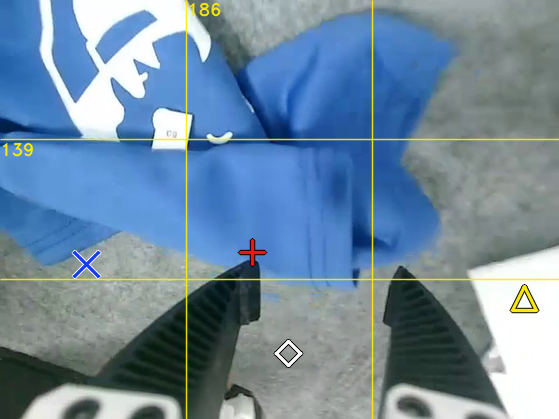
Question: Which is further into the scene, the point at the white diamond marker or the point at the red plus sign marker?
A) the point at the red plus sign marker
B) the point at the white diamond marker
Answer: B

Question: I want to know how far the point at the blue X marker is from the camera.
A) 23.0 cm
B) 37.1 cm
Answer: A

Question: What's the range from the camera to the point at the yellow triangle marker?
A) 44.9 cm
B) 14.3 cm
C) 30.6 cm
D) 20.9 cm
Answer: D

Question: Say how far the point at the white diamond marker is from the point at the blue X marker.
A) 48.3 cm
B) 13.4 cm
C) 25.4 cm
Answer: B

